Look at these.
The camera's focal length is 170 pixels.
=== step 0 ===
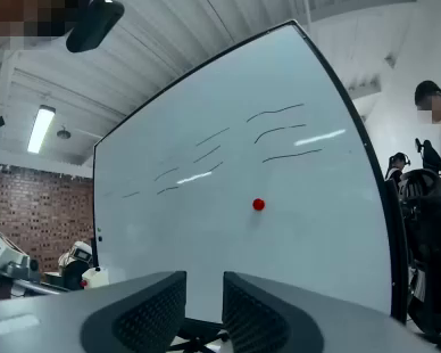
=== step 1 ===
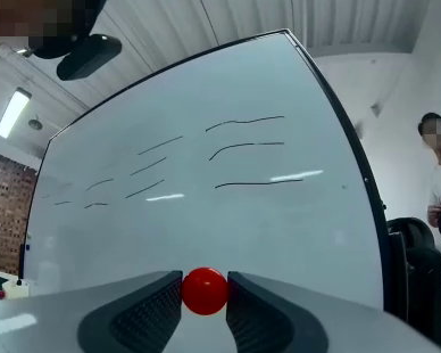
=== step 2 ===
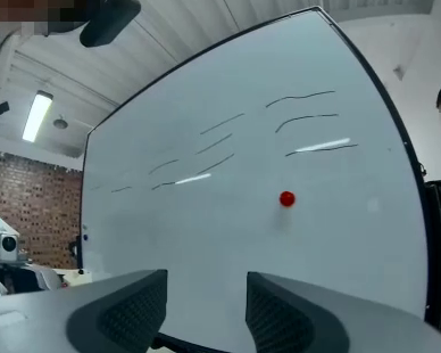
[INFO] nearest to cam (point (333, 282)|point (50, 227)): point (333, 282)
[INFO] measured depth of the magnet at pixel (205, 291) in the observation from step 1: 9.2cm
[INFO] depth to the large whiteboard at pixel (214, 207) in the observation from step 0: 47.3cm
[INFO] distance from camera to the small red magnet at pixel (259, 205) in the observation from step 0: 41.6cm
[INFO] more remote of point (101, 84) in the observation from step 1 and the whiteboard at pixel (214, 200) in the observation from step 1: point (101, 84) in the observation from step 1
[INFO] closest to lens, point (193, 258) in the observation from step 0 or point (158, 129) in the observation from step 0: point (193, 258) in the observation from step 0
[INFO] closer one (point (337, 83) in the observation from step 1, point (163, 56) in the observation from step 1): point (163, 56) in the observation from step 1
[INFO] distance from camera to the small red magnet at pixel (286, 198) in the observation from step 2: 31.5cm
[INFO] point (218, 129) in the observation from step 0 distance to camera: 51.3cm
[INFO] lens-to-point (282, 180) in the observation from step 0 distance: 40.4cm
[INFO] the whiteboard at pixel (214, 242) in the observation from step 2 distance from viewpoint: 36.6cm
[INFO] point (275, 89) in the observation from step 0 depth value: 45.1cm
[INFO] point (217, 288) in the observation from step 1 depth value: 9.2cm
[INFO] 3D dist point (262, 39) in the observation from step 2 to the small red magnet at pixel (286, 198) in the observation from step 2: 45.9cm
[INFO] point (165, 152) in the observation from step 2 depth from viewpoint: 49.3cm
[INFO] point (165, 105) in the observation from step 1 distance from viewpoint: 43.1cm
